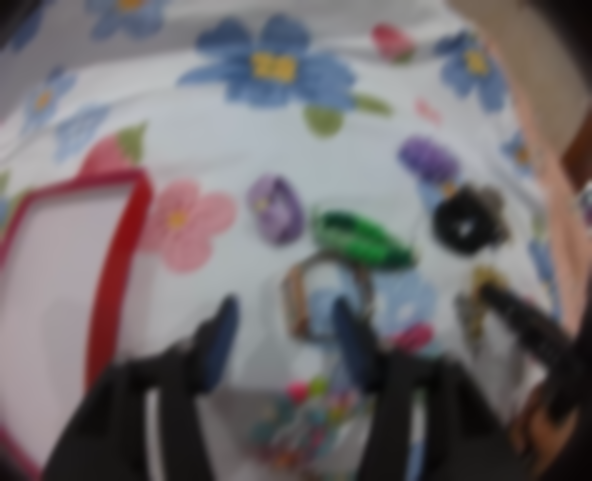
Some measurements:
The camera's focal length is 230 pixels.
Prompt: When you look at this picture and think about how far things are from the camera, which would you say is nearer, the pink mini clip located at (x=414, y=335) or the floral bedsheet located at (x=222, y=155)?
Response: pink mini clip

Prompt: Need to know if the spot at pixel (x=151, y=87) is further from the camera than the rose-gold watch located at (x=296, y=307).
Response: yes

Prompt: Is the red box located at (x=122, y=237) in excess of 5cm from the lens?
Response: yes

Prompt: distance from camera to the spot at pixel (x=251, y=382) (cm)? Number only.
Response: 10.9

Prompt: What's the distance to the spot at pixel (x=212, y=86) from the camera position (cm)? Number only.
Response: 24.0

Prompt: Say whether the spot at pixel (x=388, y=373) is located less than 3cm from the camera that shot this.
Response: no

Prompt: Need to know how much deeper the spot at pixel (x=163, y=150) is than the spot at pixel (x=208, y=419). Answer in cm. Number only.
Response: 8.9

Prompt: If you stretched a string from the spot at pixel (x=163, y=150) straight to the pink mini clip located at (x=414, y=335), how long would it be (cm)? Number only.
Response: 25.6

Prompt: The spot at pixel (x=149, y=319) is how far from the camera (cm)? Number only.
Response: 11.8

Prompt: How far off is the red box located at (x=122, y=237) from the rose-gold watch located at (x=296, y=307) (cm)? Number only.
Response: 11.9

